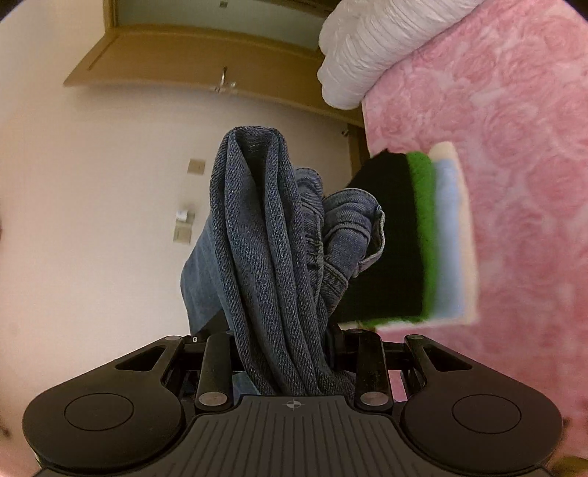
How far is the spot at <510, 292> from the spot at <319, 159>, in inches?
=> 60.7in
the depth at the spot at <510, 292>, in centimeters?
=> 31.0cm
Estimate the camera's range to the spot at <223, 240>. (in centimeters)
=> 8.5cm
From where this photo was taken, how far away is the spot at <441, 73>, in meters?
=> 0.454m
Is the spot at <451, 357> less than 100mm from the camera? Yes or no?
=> Yes
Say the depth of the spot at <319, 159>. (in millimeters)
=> 1696mm
